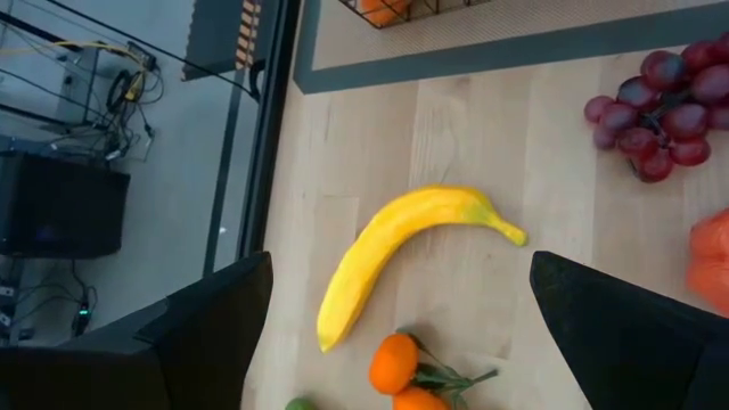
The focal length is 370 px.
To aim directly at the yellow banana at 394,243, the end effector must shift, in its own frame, down.
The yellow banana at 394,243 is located 17.9 cm from the end effector's fingertips.
